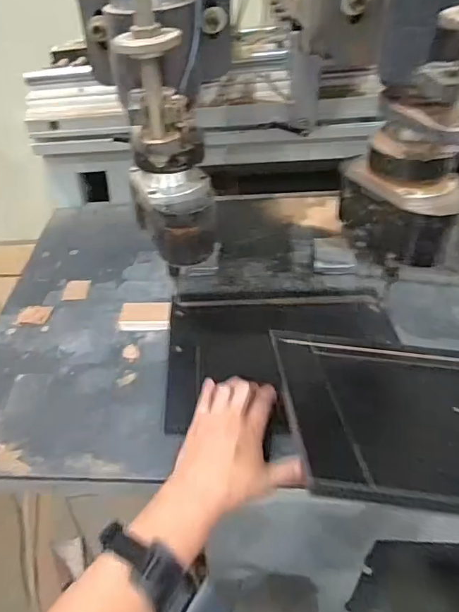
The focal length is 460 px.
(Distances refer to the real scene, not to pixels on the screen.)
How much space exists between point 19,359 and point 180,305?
0.758 feet

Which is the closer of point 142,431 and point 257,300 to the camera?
point 142,431

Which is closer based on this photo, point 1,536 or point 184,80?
point 184,80

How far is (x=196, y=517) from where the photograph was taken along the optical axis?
427mm

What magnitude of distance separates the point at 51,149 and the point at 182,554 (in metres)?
0.657

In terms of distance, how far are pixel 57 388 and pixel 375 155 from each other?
46.2cm

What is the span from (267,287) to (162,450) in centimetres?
28.7

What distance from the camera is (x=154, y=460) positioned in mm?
514

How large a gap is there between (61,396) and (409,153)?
47.7 cm

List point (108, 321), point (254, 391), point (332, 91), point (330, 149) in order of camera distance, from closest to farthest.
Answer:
point (254, 391), point (108, 321), point (332, 91), point (330, 149)

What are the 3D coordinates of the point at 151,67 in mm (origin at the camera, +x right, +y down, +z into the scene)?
(-67, -205, 363)

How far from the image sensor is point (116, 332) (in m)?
0.636

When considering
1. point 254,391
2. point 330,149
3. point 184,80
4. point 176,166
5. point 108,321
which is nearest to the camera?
point 184,80

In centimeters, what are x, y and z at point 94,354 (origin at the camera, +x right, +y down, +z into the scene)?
(-18.4, 6.2, 61.1)

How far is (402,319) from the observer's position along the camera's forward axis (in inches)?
26.07

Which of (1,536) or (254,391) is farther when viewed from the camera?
(1,536)

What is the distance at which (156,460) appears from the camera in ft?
1.684

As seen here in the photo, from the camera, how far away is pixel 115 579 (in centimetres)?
37.4

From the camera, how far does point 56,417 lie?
54.4 cm

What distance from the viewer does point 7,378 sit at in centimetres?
57.6

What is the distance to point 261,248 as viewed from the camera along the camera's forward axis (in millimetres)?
768

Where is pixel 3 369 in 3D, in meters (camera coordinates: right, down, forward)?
(-0.301, 0.082, 0.587)

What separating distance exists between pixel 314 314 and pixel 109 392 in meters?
0.279
